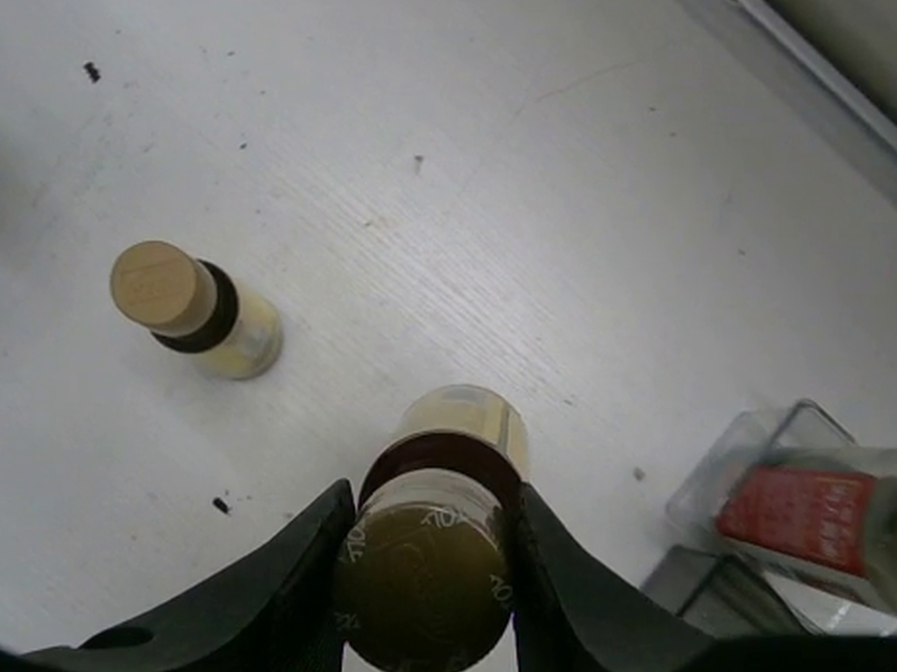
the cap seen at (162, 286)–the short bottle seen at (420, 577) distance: 174 mm
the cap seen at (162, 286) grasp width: 33 mm
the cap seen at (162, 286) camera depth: 246 mm
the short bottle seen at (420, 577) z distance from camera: 114 mm
